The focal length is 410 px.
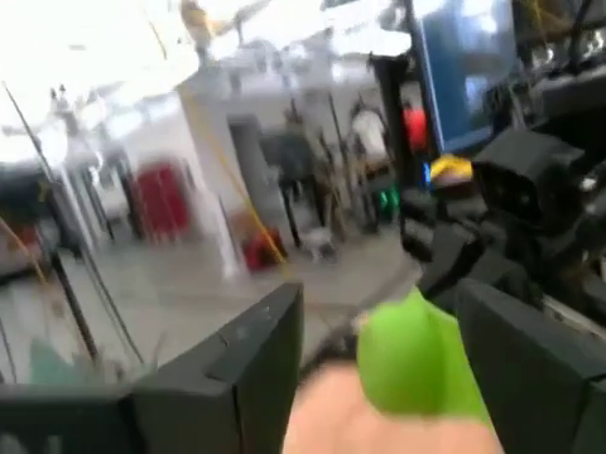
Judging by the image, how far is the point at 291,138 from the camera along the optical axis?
3.774 m

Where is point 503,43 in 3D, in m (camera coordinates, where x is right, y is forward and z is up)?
(0.580, 1.132, 0.534)

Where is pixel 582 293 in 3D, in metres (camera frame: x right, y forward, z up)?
(0.160, 0.218, -0.038)

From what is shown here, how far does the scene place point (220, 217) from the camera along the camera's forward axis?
3.939 meters

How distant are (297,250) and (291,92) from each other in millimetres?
1620

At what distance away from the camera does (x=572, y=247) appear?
0.735 feet

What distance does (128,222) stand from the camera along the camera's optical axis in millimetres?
4669

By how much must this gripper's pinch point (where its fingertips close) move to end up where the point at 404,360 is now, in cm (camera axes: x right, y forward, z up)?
(3.6, 11.7, -5.5)

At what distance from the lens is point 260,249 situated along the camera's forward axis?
12.153 ft

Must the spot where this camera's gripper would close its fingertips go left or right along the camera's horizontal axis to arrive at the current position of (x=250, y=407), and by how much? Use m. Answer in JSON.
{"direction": "left", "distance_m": 0.029}

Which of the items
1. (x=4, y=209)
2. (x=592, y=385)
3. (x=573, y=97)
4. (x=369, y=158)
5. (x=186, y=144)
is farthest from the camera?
(x=186, y=144)

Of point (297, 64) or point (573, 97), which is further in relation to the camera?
point (297, 64)

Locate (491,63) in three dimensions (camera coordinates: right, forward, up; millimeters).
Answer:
(512, 1063, 445)

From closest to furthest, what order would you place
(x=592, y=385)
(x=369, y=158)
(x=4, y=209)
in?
(x=592, y=385), (x=4, y=209), (x=369, y=158)

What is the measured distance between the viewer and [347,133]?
424.3 cm

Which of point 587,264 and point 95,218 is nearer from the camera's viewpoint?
point 587,264

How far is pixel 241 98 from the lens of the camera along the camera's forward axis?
4262 millimetres

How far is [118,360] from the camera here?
108.13 inches

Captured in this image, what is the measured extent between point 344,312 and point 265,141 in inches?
74.57

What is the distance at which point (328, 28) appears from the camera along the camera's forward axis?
13.200 ft

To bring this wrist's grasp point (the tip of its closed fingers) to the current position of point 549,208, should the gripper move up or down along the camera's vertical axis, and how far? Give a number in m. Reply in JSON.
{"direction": "up", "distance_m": 0.030}

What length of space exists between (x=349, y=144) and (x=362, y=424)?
3670 millimetres

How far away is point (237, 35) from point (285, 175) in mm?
1501

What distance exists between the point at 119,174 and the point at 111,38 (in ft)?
4.428

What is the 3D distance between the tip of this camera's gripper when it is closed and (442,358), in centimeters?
13.6

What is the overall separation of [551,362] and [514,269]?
18.1 cm

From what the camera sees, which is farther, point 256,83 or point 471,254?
point 256,83
